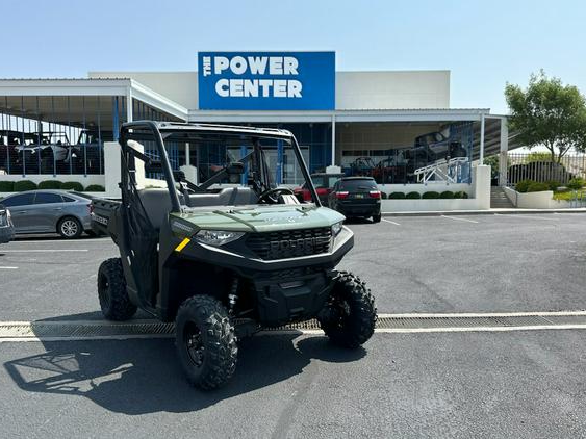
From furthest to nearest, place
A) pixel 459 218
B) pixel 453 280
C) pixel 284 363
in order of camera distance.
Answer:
1. pixel 459 218
2. pixel 453 280
3. pixel 284 363

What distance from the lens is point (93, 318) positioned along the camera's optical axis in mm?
5885

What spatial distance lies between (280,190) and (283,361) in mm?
1616

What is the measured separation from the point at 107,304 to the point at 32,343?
2.98ft

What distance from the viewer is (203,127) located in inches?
180

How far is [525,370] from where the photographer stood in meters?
4.24

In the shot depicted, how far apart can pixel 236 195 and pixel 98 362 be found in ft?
6.51

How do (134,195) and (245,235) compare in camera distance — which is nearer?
(245,235)

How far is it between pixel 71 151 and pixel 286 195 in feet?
62.7

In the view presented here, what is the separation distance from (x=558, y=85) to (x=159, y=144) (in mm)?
30886

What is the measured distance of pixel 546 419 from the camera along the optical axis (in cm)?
339

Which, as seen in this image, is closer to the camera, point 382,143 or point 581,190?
point 581,190

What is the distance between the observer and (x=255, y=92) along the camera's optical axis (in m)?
29.2

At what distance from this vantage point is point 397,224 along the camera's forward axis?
17650mm

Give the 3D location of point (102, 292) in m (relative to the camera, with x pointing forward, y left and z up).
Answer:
(5.90, 2.20, -0.85)

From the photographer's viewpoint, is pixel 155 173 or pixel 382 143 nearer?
pixel 155 173

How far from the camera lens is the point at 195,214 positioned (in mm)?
4071

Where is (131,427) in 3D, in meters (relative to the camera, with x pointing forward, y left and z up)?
(3.33, 1.05, -1.36)

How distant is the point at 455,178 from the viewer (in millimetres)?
26121

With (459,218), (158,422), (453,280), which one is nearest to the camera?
(158,422)

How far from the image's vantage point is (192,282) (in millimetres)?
4341

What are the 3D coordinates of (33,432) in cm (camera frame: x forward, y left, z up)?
(326, 165, -136)

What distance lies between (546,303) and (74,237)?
11.7 metres
